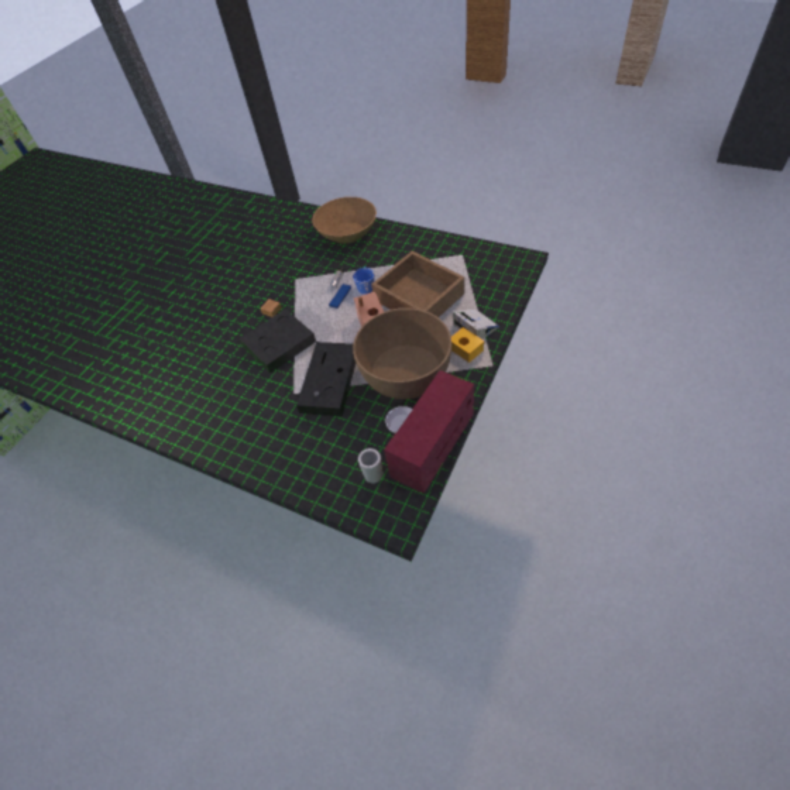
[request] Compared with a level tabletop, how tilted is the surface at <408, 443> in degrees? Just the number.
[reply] 0
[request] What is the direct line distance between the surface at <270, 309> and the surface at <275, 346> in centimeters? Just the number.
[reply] 13.3
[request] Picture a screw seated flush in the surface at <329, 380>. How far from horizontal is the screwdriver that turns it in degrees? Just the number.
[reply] 89
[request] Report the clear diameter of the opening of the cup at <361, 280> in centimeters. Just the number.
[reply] 4.8
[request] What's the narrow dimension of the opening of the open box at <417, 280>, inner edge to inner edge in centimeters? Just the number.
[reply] 12.8
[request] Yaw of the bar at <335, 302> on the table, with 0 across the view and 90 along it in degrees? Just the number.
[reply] 66
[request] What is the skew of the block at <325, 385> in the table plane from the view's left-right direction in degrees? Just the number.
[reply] 81
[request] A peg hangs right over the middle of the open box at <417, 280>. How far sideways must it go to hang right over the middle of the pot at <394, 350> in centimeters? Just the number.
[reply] 22.5
